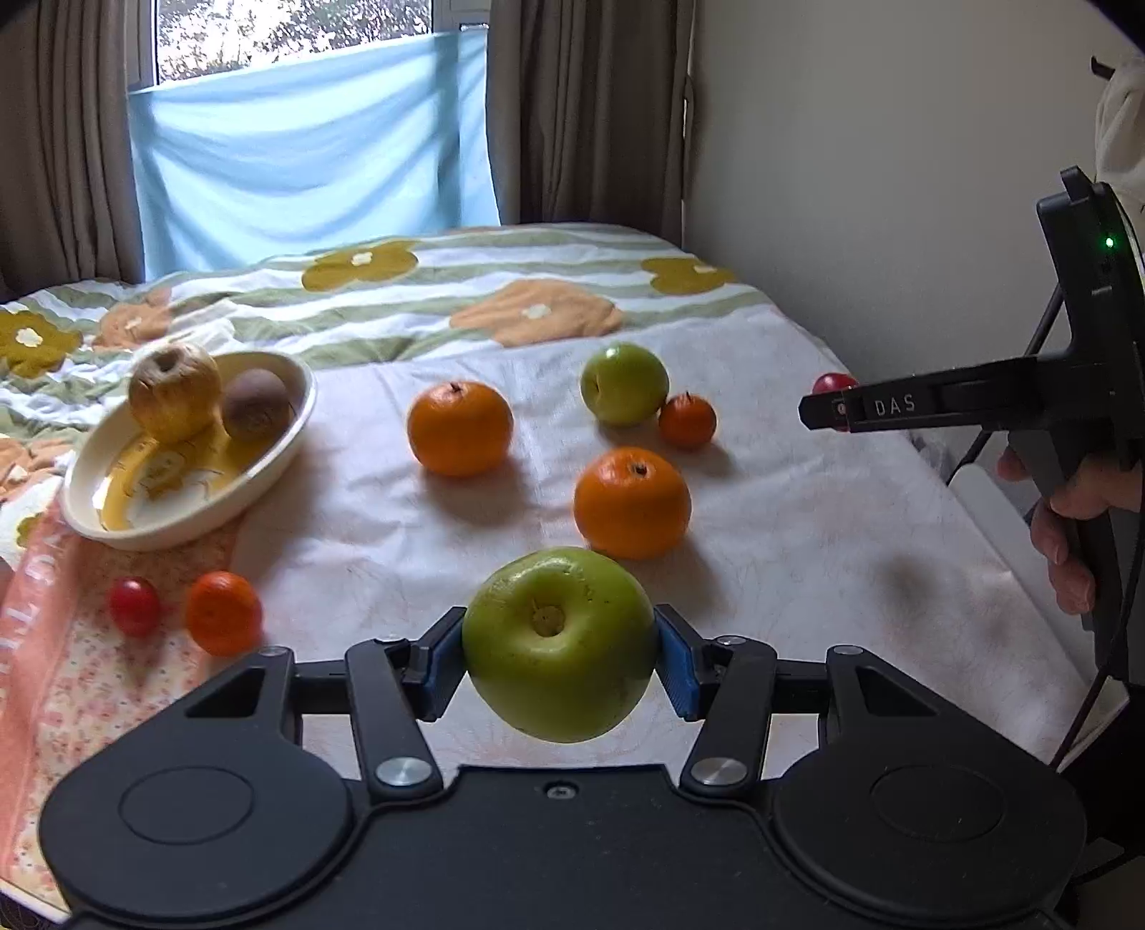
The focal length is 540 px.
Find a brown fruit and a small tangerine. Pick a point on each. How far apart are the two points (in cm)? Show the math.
Brown fruit: at (256, 403), depth ≈ 29.5 cm
Small tangerine: at (688, 421), depth ≈ 31.6 cm
Difference in the image plane ≈ 27.0 cm
Depth difference = 31.6 − 29.5 = 2.1 cm
Total distance = √(difference in the image plane² + depth difference²) = √(27.0² + 2.1²) = 27.1 cm
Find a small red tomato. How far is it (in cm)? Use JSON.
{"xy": [134, 605], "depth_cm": 19.8}
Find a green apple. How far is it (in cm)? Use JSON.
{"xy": [559, 644], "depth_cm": 11.5}
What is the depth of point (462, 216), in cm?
148.4
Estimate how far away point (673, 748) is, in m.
0.19
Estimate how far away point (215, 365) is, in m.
0.31
